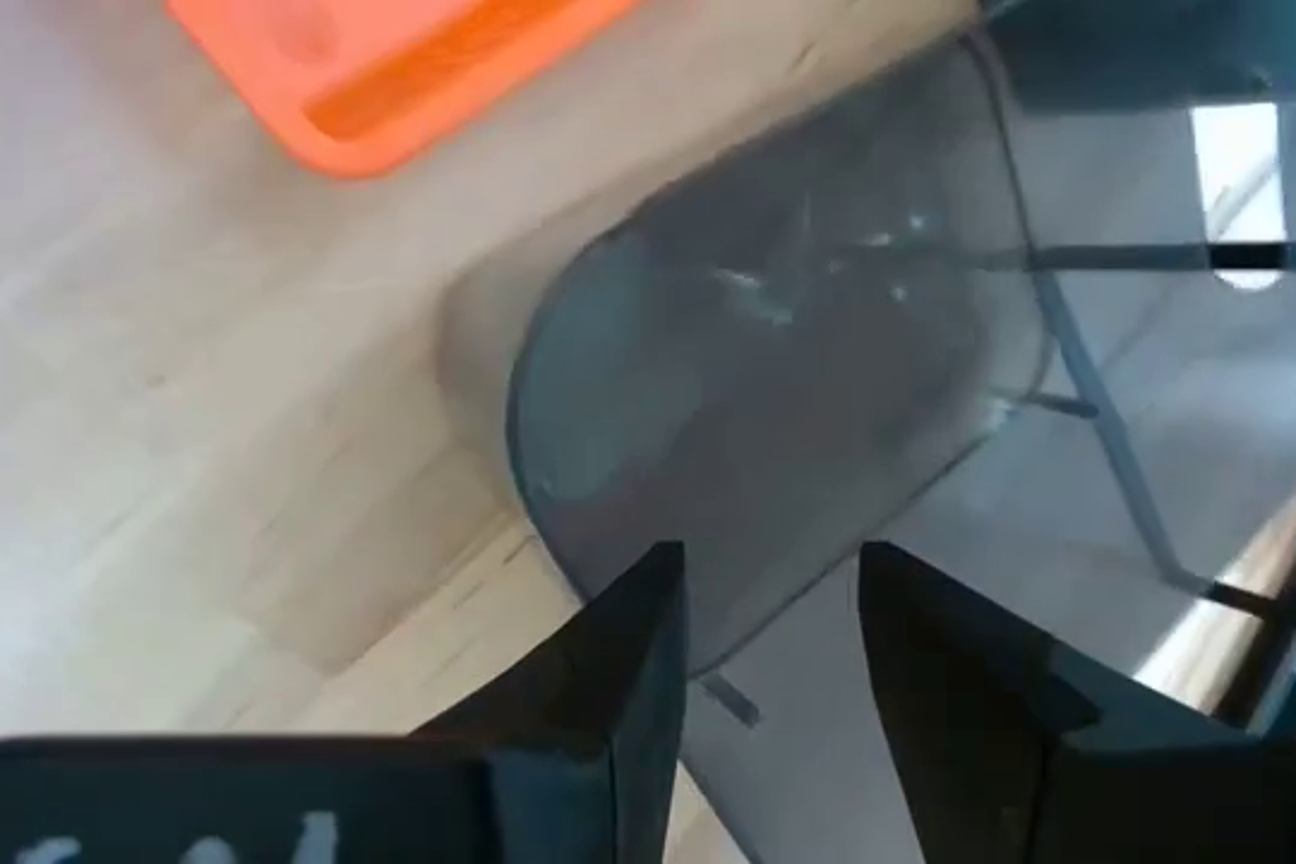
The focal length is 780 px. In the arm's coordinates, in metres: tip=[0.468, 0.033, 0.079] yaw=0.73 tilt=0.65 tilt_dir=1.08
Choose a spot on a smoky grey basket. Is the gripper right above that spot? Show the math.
Smoky grey basket: pixel (776, 361)
Where the gripper would land: (536, 470)
Offset right in the image ≈ 0.070 m
Offset up in the image ≈ 0.023 m
Image right, in the arm's axes = (cos(yaw), sin(yaw)) = (cos(0.73), sin(0.73)) = (0.745, 0.667)
Image up, in the arm's axes = (-sin(yaw), cos(yaw)) = (-0.667, 0.745)
Move = offset right × image right + offset up × image up = 0.070 × (0.745, 0.667) + 0.023 × (-0.667, 0.745) = (0.037, 0.064) m
New position = tip + move = (0.468, 0.033) + (0.037, 0.064) = (0.505, 0.097) m
Distance to move = √(0.037² + 0.064²) = 0.074 m
Lined up (within 0.02 m)? 0.074 ≥ 0.02, so no
